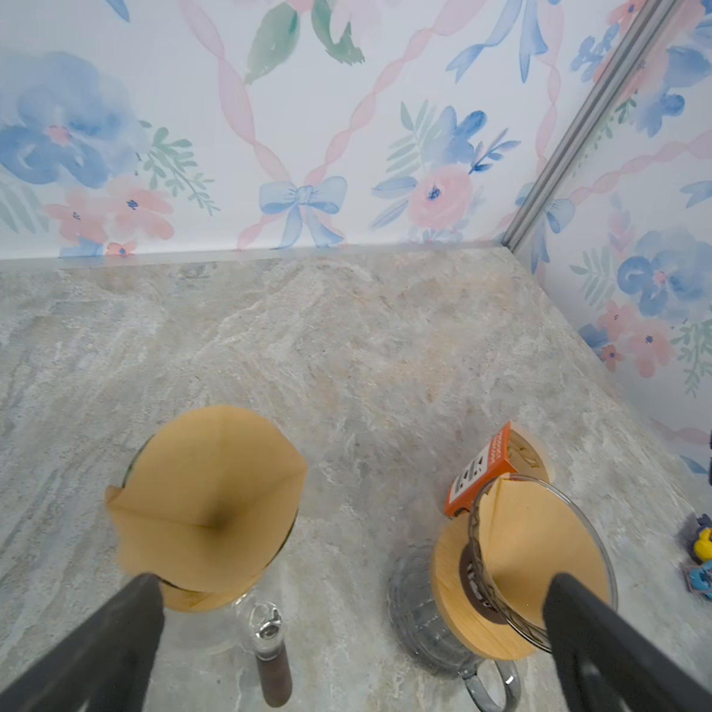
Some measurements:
In the eye-in-hand camera, the up/down gap between the gripper's aim and the mug @ (419, 610) is 239 mm down.
I need to move sideways to line up with the mug @ (419, 610), and the move is 55 mm right.
Counting only the direction the gripper points, the mug @ (419, 610) is ahead of the jaw tips by 154 mm.
